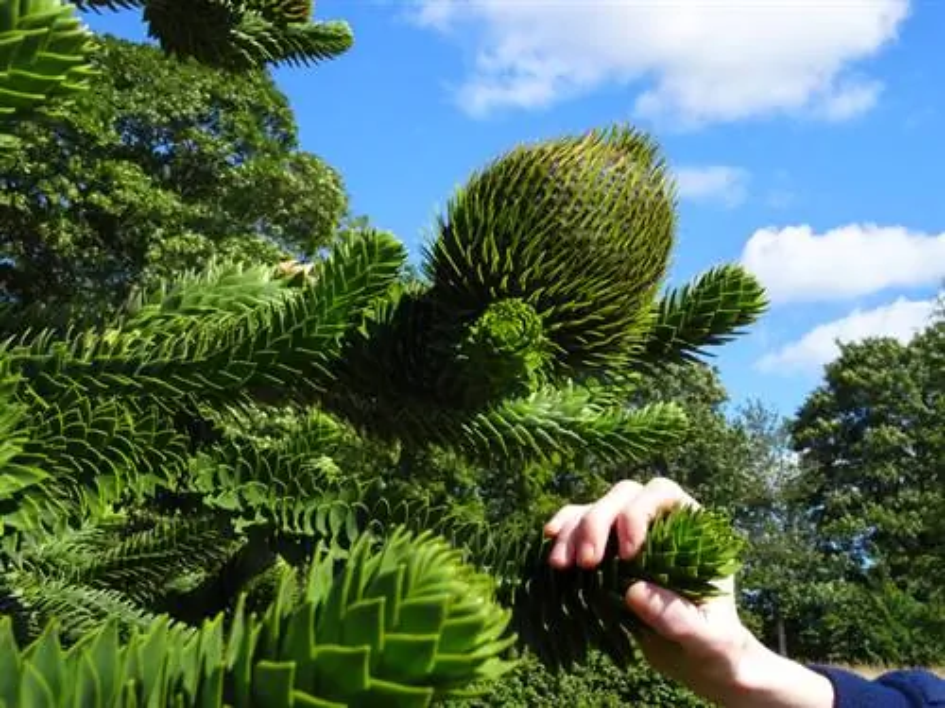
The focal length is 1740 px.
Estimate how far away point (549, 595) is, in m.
0.939
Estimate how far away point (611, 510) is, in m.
0.924
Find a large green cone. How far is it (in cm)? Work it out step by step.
Position in the image: (564, 242)
Endpoints: (431, 280), (673, 210)
Size in the image = sqrt((673 - 431)^2 + (280 - 210)^2) = 252 px
Physical size: about 15.5 cm
Distance from the camera = focal length * physical size / size in the image = 1740 * 15.5 / 252 = 107.0 cm
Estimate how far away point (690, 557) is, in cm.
87.1
